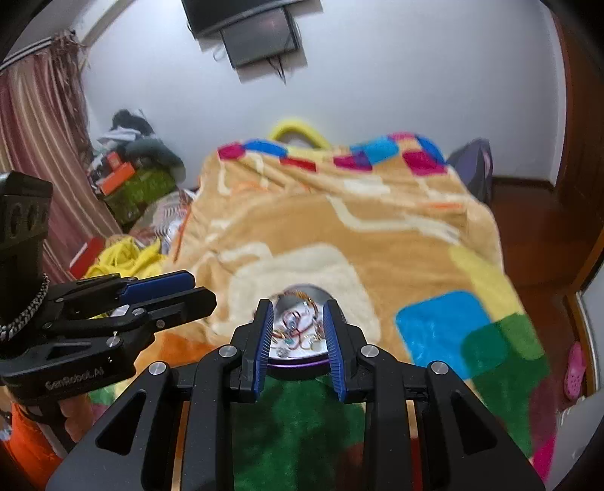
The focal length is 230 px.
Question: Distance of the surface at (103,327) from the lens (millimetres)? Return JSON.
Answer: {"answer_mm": 78}

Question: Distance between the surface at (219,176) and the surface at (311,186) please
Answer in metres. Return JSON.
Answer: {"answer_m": 0.282}

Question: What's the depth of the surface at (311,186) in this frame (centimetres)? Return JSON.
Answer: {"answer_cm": 56.1}

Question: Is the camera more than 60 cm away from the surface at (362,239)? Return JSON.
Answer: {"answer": false}

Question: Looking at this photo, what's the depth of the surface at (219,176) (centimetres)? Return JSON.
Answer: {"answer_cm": 64.5}

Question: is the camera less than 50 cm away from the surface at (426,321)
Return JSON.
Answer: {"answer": true}

